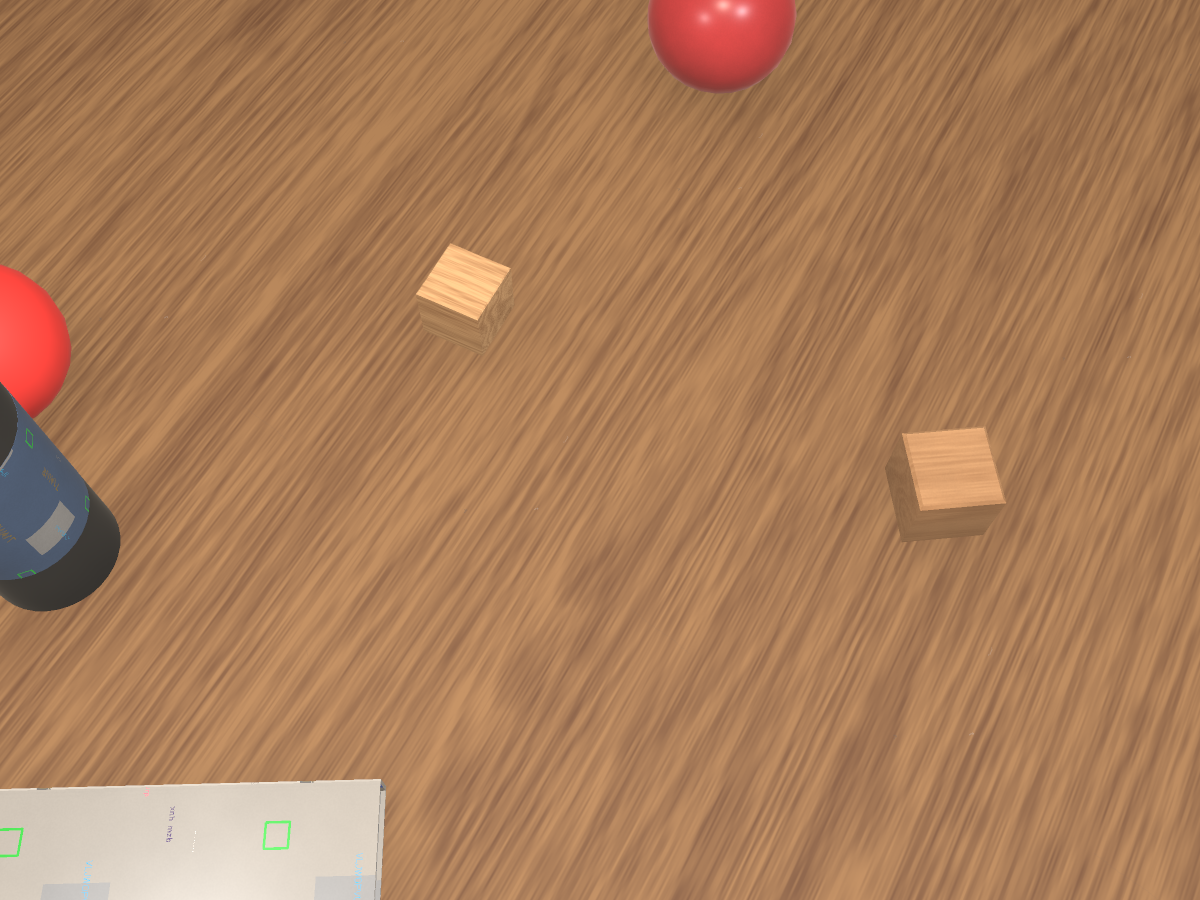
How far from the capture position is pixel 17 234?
0.65m

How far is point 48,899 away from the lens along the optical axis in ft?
1.59

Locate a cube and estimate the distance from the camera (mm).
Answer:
[466, 299], 592 mm

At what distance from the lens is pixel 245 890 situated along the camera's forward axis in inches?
19.13

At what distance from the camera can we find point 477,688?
0.54 metres

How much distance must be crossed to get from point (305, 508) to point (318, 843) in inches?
6.24

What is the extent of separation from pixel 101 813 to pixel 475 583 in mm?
182

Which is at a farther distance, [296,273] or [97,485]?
[296,273]

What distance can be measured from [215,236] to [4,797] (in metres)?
0.30

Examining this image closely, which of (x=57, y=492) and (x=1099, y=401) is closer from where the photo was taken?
(x=57, y=492)

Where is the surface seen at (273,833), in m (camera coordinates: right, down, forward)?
(-0.133, 0.156, 0.496)

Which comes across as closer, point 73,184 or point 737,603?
point 737,603

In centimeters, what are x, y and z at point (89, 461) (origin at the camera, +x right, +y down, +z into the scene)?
(-24.6, 0.6, 58.9)

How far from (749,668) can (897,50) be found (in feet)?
1.27

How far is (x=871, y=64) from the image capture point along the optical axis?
709 millimetres

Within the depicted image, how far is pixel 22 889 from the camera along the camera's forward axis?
48.6 cm

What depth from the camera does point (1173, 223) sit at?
0.66m

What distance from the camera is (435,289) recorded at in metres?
0.59
